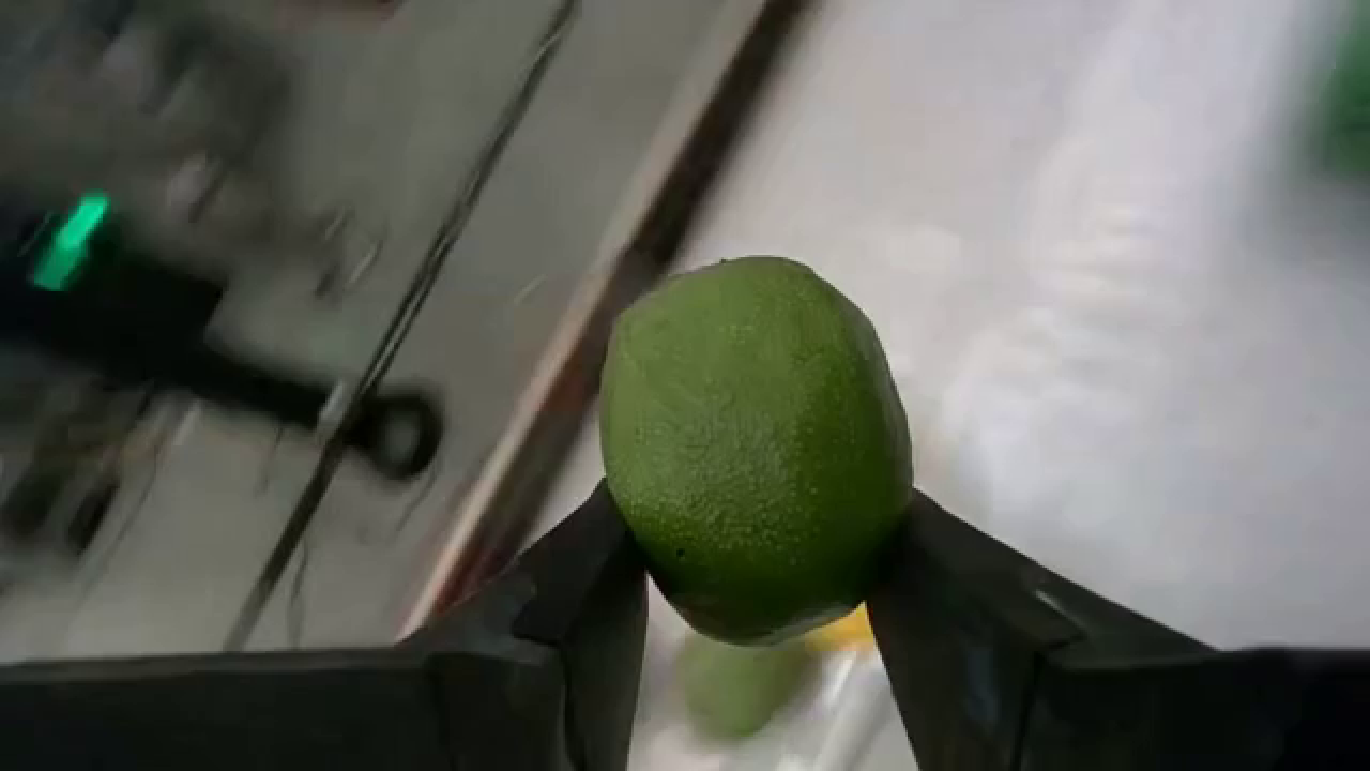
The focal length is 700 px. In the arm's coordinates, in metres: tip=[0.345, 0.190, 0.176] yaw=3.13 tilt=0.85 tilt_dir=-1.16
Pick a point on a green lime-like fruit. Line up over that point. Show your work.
Green lime-like fruit: pixel (754, 448)
Spot straight below the gripper: (755, 513)
Error right in the image ≈ 0.009 m
Error up in the image ≈ 0.001 m
Image right, in the arm's axes = (cos(yaw), sin(yaw)) = (cos(3.13), sin(3.13)) = (-1.000, 0.012)
Image up, in the arm's axes = (-sin(yaw), cos(yaw)) = (-0.012, -1.000)
Move = error right × image right + error up × image up = 0.009 × (-1.000, 0.012) + 0.001 × (-0.012, -1.000) = (-0.009, -0.001) m
Target = tip + move = (0.345, 0.190) + (-0.009, -0.001) = (0.336, 0.189) m
Distance to move = √((-0.009)² + (-0.001)²) = 0.009 m
Already lined up (within 0.02 m)? 0.009 < 0.02, so yes
